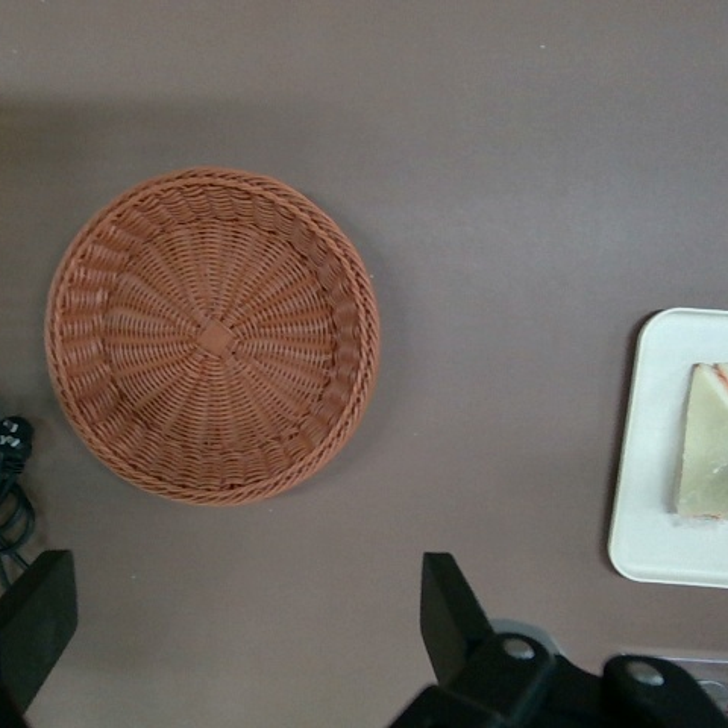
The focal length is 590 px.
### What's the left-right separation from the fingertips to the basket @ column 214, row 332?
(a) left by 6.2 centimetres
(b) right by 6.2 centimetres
(a)

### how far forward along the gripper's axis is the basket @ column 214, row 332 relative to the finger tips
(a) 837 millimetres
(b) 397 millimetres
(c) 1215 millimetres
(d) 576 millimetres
(b)

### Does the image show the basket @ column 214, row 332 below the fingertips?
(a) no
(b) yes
(a)

